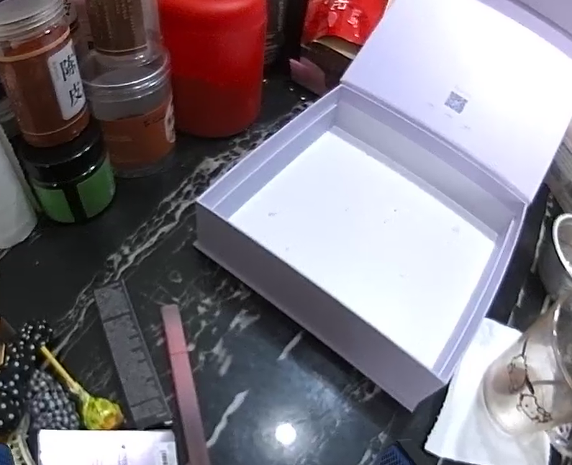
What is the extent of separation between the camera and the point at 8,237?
33.3 centimetres

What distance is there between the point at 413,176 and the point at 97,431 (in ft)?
1.234

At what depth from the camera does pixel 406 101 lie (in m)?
0.420

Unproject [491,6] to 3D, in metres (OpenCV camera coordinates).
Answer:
(0.240, -0.260, 0.416)

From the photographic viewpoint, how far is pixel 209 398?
0.956 feet

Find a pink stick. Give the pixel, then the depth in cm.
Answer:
(186, 396), 27.8 cm

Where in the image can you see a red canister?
(214,58)

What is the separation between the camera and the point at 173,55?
1.203ft

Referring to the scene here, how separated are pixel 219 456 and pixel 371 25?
0.441 metres

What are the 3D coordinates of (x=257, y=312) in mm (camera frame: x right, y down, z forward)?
(-22, 61, 338)

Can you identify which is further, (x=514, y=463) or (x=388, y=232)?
(x=388, y=232)

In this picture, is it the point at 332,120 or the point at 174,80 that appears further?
the point at 332,120

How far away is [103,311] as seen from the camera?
29.9 cm

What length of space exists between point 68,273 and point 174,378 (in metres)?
0.134

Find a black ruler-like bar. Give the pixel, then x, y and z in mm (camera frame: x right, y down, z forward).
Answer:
[130,357], at (-106, 85, 282)

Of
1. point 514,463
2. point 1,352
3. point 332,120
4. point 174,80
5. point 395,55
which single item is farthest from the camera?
point 332,120

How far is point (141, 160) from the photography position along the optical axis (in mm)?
388

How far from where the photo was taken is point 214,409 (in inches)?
11.33

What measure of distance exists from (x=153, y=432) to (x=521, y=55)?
19.39 inches

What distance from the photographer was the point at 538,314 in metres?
0.382
